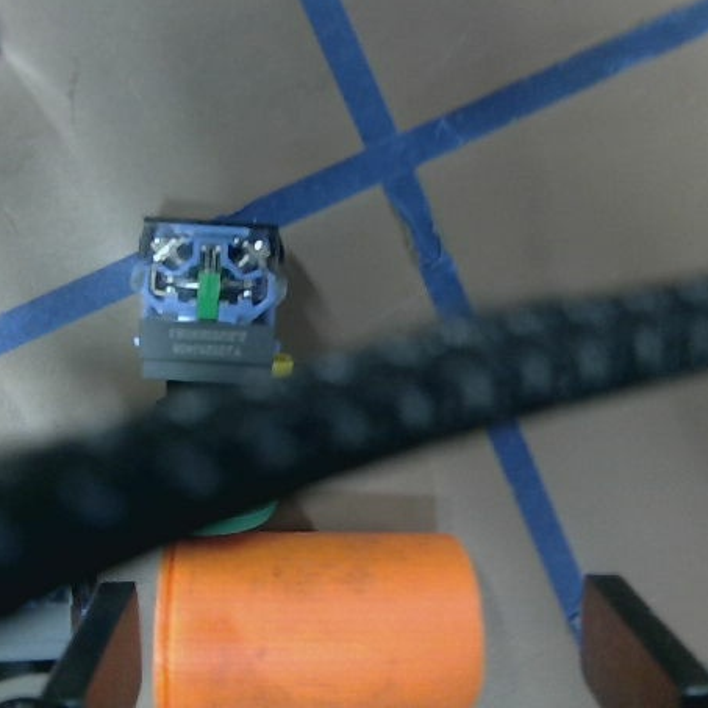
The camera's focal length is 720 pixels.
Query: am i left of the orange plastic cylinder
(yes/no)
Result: No.
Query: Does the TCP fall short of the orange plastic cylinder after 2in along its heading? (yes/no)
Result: No.
